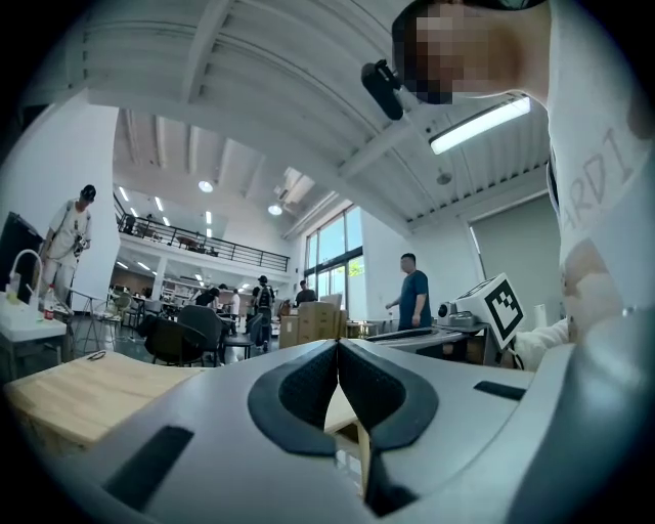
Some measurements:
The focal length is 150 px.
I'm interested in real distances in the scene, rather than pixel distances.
Distance of the spot at 282,130 relative to the spot at 366,241? No need to be exact.
about 3.2 metres
Between the spot at 294,136 and the spot at 250,247, which is at greater depth?
the spot at 250,247
Give the depth of the spot at 282,130 relative to the camera. No need to be exact.
about 1.3 metres
Estimate how far from the lens the spot at 366,241 is. No need to be exact.
about 4.1 metres
Give me the range from the camera to the spot at 202,276. No need to be exact.
about 4.8 metres
How far is the spot at 308,198 from me, looking through this camera? No need to be exact.
about 5.4 metres
The spot at 336,262 is how far from the spot at 250,247? No need to be exact.
about 3.4 metres
Distance of the spot at 336,262 from the lens? No need to be exact.
about 5.3 metres
